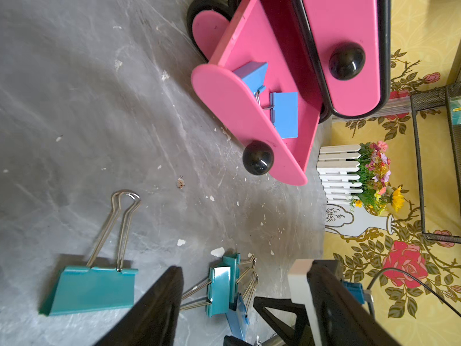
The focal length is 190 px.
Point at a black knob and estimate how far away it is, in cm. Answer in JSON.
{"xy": [347, 60], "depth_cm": 17.4}
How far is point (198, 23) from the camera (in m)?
0.197
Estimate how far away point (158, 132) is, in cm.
18.8
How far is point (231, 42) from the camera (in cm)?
13.1
